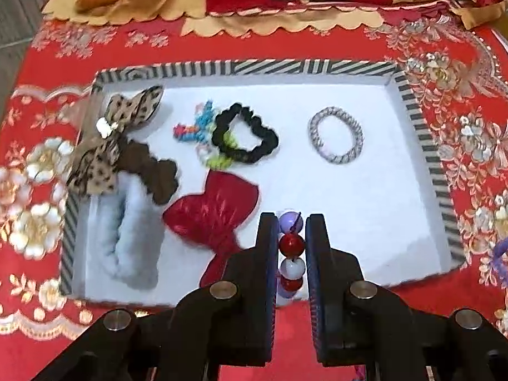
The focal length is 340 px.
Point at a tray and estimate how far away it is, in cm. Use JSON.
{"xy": [387, 208], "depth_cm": 30.8}
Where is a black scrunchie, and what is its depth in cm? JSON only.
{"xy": [270, 140], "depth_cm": 31.7}
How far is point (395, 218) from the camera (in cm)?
30.3
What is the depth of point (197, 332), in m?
0.065
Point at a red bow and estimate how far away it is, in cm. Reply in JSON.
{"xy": [205, 218], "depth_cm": 26.1}
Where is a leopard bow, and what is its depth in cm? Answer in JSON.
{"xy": [94, 165], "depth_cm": 23.5}
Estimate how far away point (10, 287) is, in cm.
21.8
